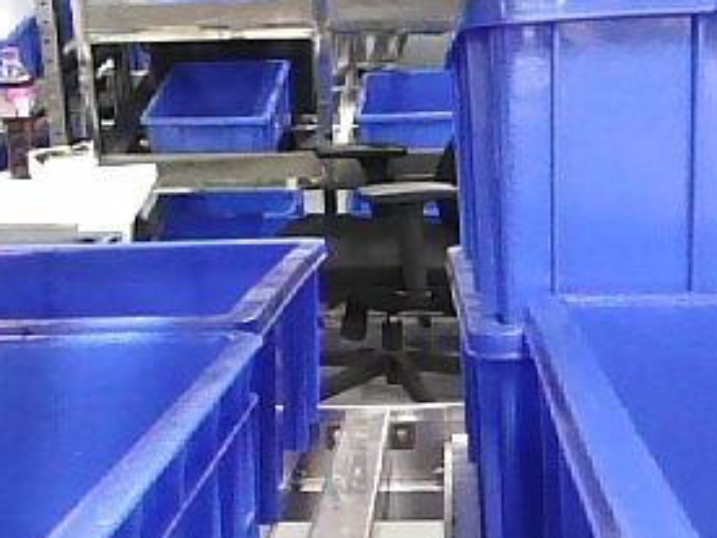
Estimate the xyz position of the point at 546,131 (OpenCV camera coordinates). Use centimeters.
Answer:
(9.1, -6.6, 63.0)

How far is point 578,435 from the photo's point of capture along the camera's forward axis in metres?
0.371

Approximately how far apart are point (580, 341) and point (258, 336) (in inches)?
6.69

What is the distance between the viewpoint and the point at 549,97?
0.627m

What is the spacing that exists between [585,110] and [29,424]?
31.2cm

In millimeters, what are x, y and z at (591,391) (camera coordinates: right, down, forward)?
(75, 40, 417)

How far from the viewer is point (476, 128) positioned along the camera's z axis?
662mm

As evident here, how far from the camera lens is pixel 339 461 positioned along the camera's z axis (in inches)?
38.08

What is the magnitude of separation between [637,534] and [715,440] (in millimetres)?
322

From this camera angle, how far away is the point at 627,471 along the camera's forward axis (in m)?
0.332

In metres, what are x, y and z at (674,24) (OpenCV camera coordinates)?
(0.146, -0.113, 0.615)

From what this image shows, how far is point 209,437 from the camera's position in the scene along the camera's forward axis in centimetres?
47.4

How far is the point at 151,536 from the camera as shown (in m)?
0.386

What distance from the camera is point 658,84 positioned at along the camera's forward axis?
621mm

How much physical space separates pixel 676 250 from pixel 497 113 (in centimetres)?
11.0

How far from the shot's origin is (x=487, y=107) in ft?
2.119

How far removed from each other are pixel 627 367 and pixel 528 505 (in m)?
0.102

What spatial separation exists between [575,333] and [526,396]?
12.3cm
